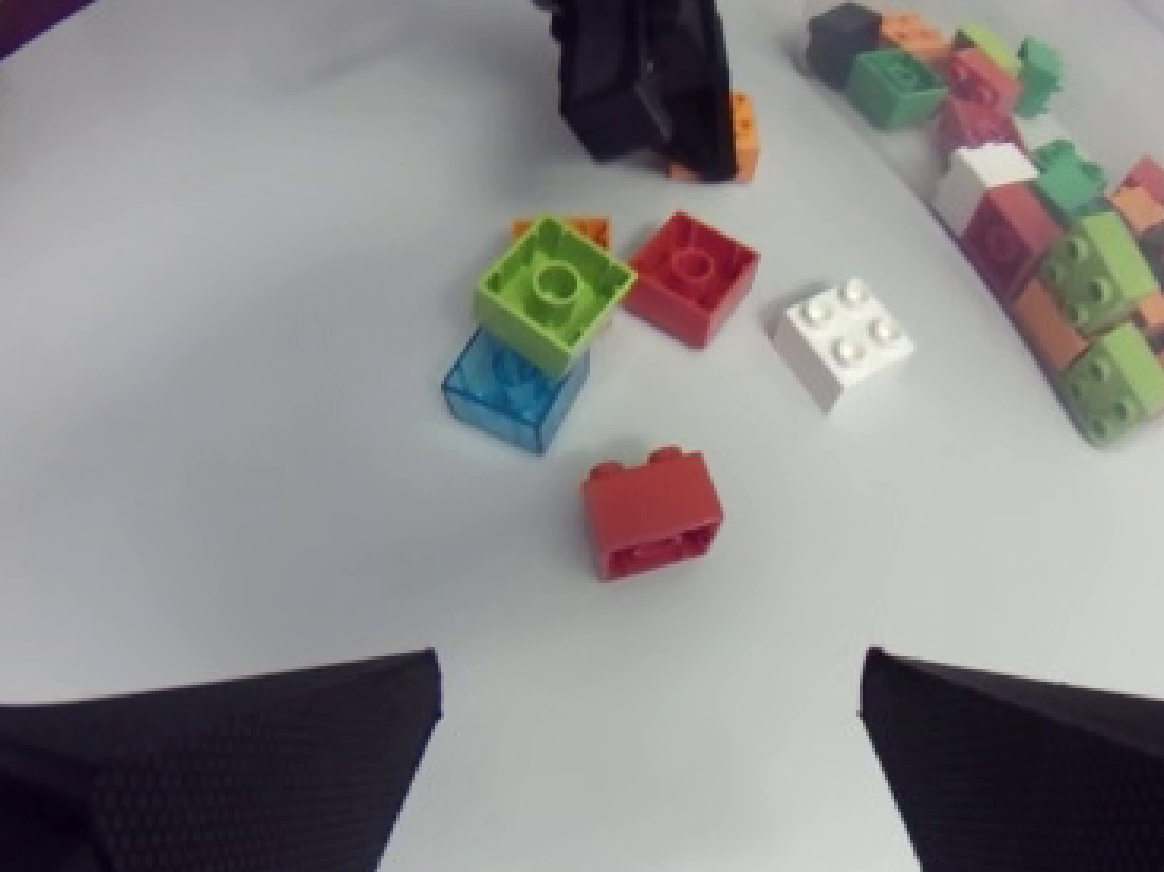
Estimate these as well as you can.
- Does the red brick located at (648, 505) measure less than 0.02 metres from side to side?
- Nope
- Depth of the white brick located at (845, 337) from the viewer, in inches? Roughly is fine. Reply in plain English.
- Looking through the camera, the white brick located at (845, 337) is about 8 inches away.
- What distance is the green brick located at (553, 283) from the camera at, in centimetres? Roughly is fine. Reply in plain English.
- The estimated depth of the green brick located at (553, 283) from the camera is 19 centimetres.
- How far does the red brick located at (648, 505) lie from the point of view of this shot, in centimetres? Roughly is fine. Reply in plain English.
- From the viewpoint of this photo, the red brick located at (648, 505) is 18 centimetres away.
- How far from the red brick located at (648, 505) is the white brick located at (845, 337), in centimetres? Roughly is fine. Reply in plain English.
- From the white brick located at (845, 337) to the red brick located at (648, 505) it is 9 centimetres.
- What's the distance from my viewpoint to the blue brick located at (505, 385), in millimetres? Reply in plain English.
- From the viewpoint of this photo, the blue brick located at (505, 385) is 198 millimetres away.
